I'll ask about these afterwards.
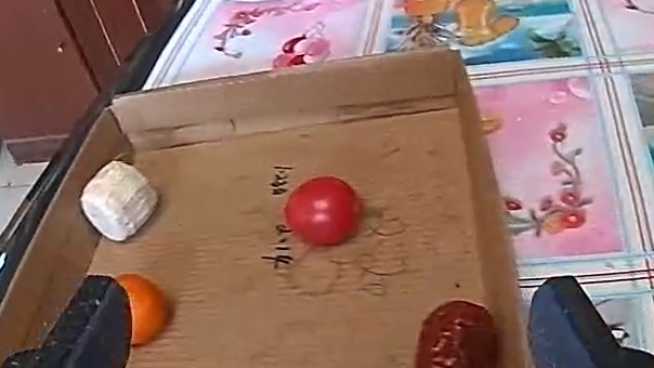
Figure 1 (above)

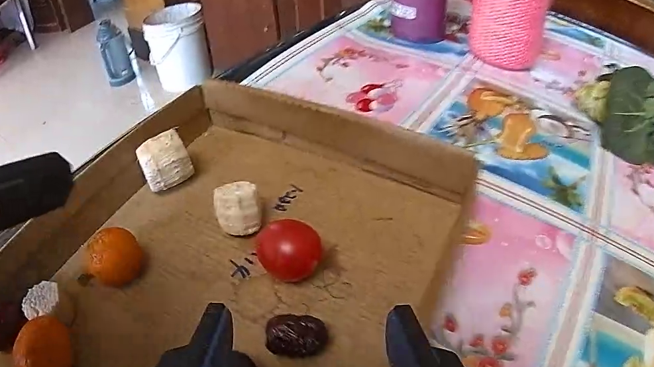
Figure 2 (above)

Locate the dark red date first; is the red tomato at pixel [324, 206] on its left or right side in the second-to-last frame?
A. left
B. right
A
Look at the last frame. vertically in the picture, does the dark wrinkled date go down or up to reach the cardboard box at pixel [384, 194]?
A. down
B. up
B
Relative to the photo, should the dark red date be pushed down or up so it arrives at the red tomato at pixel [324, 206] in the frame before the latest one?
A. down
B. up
B
